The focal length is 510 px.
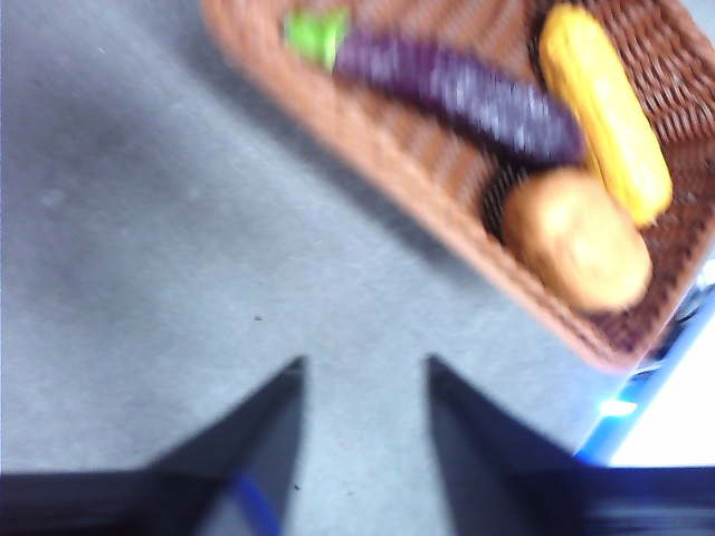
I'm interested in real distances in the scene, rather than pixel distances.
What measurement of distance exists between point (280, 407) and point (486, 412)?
0.126 feet

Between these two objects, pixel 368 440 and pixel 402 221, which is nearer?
pixel 368 440

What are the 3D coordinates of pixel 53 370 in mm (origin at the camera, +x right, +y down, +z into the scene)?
(-215, 70, 350)

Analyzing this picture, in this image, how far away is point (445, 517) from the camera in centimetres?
7.5

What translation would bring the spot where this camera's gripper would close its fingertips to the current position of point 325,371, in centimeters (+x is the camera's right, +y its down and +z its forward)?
(-3.0, 5.0, 24.5)

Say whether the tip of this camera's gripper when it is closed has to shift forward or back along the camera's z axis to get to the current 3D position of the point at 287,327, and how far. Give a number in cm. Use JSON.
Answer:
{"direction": "forward", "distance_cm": 24.6}

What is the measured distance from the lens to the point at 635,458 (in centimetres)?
40.4

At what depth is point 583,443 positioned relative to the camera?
0.40m

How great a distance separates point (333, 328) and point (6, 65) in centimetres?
31.6

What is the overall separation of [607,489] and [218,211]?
363 mm

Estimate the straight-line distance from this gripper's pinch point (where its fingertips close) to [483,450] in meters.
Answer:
0.05

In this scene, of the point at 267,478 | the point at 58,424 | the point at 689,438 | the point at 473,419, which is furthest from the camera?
the point at 689,438

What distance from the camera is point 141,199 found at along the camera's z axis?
0.38 meters

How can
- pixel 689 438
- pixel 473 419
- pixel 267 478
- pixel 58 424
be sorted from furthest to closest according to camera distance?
pixel 689 438, pixel 58 424, pixel 473 419, pixel 267 478

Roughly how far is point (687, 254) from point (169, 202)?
0.35 m

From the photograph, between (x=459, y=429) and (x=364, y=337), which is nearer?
(x=459, y=429)

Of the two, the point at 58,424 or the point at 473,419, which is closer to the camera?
the point at 473,419

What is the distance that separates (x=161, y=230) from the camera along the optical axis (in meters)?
0.38

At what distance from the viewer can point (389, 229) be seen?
1.317ft

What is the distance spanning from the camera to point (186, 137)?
39.0cm

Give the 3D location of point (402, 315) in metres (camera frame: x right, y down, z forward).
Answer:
(0.028, 0.036, 0.394)

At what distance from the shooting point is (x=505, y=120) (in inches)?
12.16

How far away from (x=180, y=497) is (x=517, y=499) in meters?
0.04

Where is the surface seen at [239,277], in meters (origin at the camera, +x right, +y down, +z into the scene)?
(-0.095, 0.006, 0.379)

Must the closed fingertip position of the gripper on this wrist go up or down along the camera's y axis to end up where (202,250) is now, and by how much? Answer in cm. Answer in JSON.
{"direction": "up", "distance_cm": 4.0}

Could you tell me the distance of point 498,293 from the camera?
1.341ft
